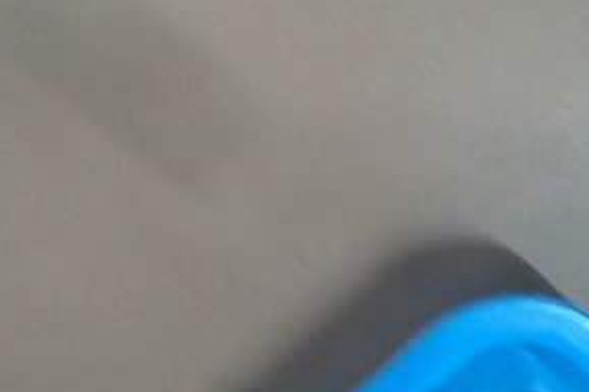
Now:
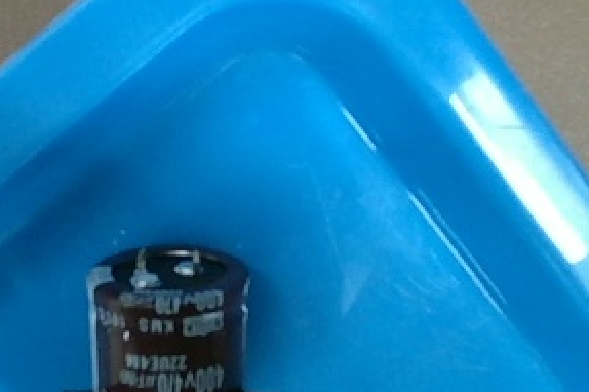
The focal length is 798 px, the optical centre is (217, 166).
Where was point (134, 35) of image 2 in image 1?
[437, 368]
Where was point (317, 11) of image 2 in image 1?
[529, 340]
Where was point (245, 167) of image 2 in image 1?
out of view
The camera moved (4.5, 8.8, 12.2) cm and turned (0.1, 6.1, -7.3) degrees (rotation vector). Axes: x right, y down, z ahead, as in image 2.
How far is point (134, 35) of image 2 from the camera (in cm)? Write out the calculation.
In image 1: (437, 368)
Lens distortion: small
Without the rotation = (437, 368) rotated by (-0.1, -6.1, 7.3) degrees = (321, 386)
Disparity in y = 386 - 35 = 351 px
Pixels from centre = 386 - 166 = 220 px
Depth = (focal length * move down - pixels from centre * move ahead) / disparity = (798 * 8.8 - 220 * 12.2) / 351 = (7022.4 - 2684) / 351 = 4338.4 / 351 = 12.4 cm
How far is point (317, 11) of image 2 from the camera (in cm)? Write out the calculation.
In image 1: (529, 340)
Lens distortion: small
Without the rotation = (529, 340) rotated by (-0.1, -6.1, 7.3) degrees = (411, 367)
Disparity in y = 367 - 11 = 356 px
Pixels from centre = 367 - 166 = 201 px
Depth = (focal length * move down - pixels from centre * move ahead) / disparity = (798 * 8.8 - 201 * 12.2) / 356 = (7022.4 - 2452.2) / 356 = 4570.2 / 356 = 12.8 cm
